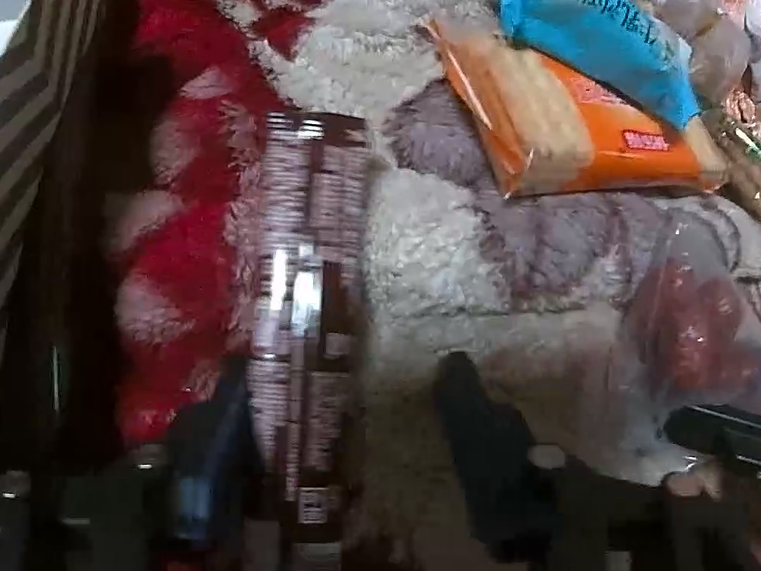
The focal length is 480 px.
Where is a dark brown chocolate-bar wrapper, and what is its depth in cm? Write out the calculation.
Location: (308, 315)
Edge pixels: (248, 375), (352, 383)
Size in the image = sqrt((352 - 248)^2 + (383 - 375)^2) = 104 px
Actual size ≈ 2.3 cm
Distance from the camera = focal length * actual size / size in the image = 480 * 2.3 / 104 = 10.6 cm
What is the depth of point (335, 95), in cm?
14.6
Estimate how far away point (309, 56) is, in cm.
15.0
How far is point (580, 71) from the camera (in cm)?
13.9
